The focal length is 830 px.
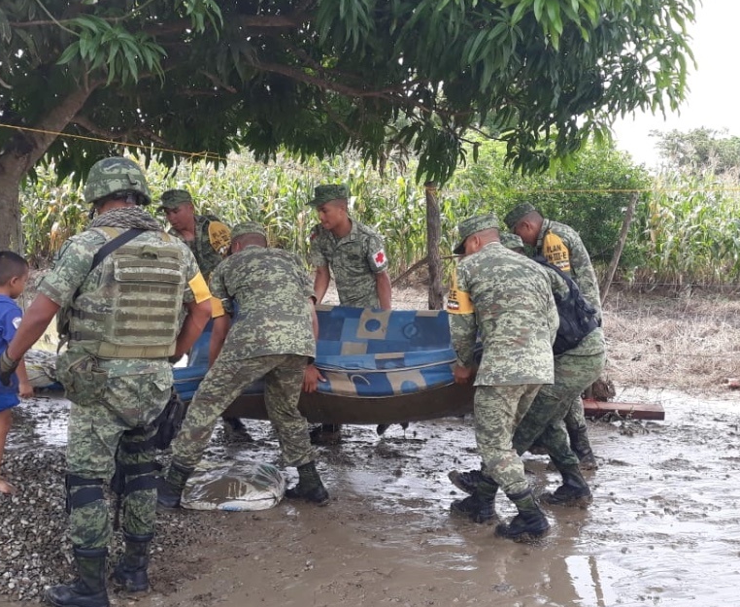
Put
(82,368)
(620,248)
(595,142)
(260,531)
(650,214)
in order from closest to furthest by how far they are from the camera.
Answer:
(82,368) → (260,531) → (595,142) → (620,248) → (650,214)

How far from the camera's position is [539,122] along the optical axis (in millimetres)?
5596

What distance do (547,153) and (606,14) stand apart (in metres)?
1.72

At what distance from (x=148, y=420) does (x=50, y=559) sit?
842 mm

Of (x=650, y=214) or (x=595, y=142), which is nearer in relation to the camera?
(x=595, y=142)

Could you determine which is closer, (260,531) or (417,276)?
(260,531)

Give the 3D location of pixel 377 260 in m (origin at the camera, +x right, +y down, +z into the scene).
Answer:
(0.05, -0.31, 6.03)

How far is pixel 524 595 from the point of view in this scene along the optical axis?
3.62 metres

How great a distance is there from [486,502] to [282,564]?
1227mm

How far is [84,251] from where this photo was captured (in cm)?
322

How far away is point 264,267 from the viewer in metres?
4.47

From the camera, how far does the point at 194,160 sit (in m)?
8.52

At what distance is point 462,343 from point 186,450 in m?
1.56

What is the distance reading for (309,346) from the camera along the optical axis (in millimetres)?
4483

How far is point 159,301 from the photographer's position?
3363 mm

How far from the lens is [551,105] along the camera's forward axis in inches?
197

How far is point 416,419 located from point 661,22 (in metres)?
2.74

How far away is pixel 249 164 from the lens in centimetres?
1235

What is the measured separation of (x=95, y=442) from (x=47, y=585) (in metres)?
0.68

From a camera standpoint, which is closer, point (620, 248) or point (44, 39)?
point (44, 39)

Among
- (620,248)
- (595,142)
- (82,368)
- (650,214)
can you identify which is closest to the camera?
(82,368)

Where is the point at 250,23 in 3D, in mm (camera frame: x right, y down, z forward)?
(-698, -1627, 4808)

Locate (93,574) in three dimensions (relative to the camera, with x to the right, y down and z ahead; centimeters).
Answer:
(-109, 107, 330)
